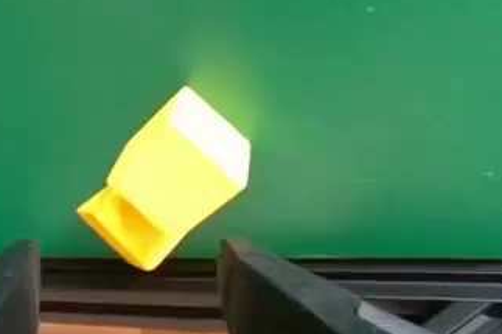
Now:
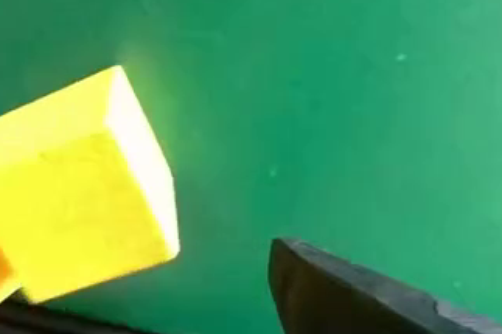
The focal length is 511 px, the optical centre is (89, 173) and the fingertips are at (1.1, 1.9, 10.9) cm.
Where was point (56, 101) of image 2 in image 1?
[156, 121]
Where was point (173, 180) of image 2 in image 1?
[250, 146]
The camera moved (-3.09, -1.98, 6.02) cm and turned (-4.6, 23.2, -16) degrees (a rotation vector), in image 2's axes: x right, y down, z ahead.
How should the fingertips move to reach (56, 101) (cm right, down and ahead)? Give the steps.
Same point in image 1: (156, 121)
Lens distortion: small
Without the rotation = (156, 121) rotated by (4.6, -23.2, 16) degrees = (-34, 69)
Parallax in x = -34 − 56 = -90 px
Pixels from centre = -34 − 89 = -123 px
Depth = (focal length × move right − pixels from centre × move ahead) ÷ parallax = (511 × (-3.09) − (-123) × 6.02) ÷ (-90) = (-1578.99 − (-740.46)) ÷ (-90) = -838.53 ÷ (-90) = 9.3 cm
Right of the camera = (x − centre x) × depth ÷ focal length = (56 − 89) × 9.3 ÷ 511 = -0.6 cm
Down from the camera = (y − centre y) × depth ÷ focal length = (101 − 173) × 9.3 ÷ 511 = -1.3 cm
Offset = (right, down, depth) − fingertips = (-0.6, -1.3, 9.3) − (1.1, 1.9, 10.9) = (-1.7, -3.2, -1.6) cm
Between the fingers? no
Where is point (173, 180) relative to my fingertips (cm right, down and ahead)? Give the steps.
Same point in image 1: (250, 146)
Lens distortion: small
Without the rotation = (250, 146) rotated by (4.6, -23.2, 16) degrees = (47, 122)
Parallax in x = 47 − 173 = -126 px
Pixels from centre = 47 − 89 = -42 px
Depth = (focal length × move right − pixels from centre × move ahead) ÷ parallax = (511 × (-3.09) − (-42) × 6.02) ÷ (-126) = (-1578.99 − (-252.84)) ÷ (-126) = -1326.15 ÷ (-126) = 10.5 cm
Right of the camera = (x − centre x) × depth ÷ focal length = (173 − 89) × 10.5 ÷ 511 = 1.7 cm
Down from the camera = (y − centre y) × depth ÷ focal length = (180 − 173) × 10.5 ÷ 511 = 0.1 cm
Offset = (right, down, depth) − fingertips = (1.7, 0.1, 10.5) − (1.1, 1.9, 10.9) = (0.6, -1.8, -0.4) cm
Between the fingers? maybe
